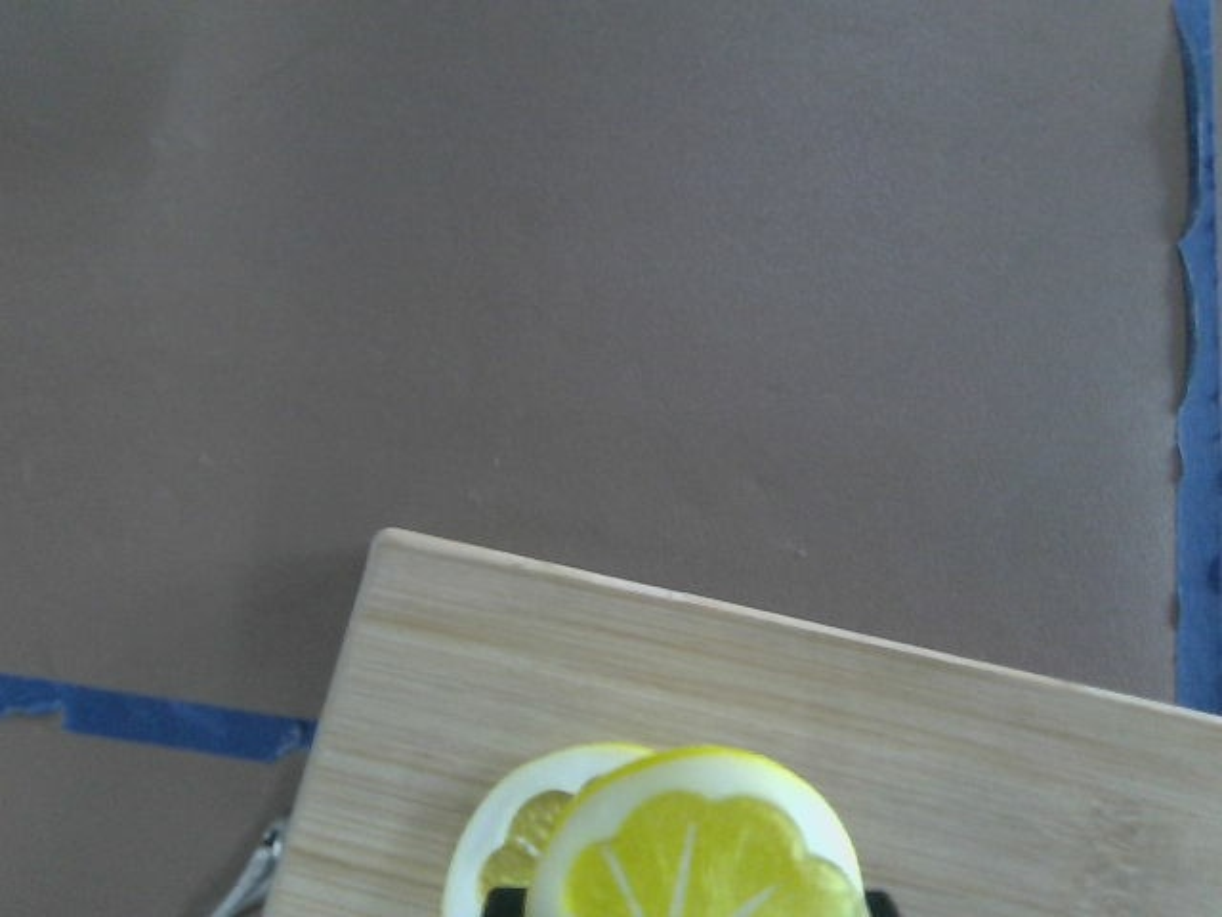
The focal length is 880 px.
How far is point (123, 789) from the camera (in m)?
0.195
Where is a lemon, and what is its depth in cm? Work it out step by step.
Position in the image: (690, 831)
Opposite edges: (552, 831), (844, 831)
Apparent span = 844 − 552 = 292 px
Physical span ≈ 4.4 cm
Depth = focal length × physical span ÷ apparent span = 880 × 4.4 ÷ 292 = 13.3 cm
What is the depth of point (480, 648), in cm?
18.0
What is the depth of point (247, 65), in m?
0.238
